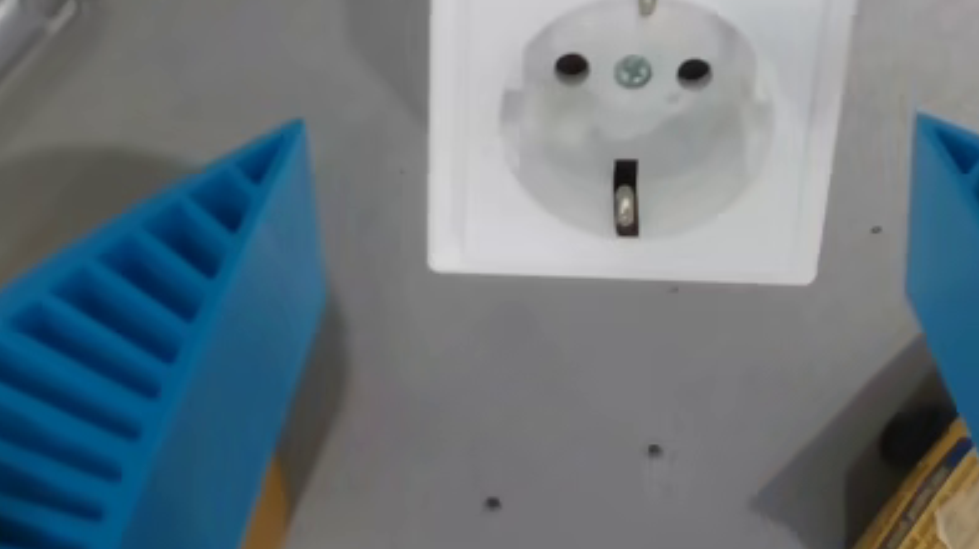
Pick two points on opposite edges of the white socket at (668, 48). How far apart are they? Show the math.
Real size ≈ 6.0 cm
Edges: (433, 39), (845, 55)
Size in pixels = √((845 − 433)² + (55 − 39)²) = 412 px
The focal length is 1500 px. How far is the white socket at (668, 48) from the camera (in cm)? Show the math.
Depth = focal length × real size / size in pixels = 1500 × 6.0 / 412 = 21.8 cm
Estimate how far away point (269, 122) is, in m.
0.272
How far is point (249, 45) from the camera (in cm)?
26.5
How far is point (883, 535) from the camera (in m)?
0.291
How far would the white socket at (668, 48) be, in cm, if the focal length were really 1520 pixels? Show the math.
Depth = focal length × real size / size in pixels = 1520 × 6.0 / 412 = 22.1 cm
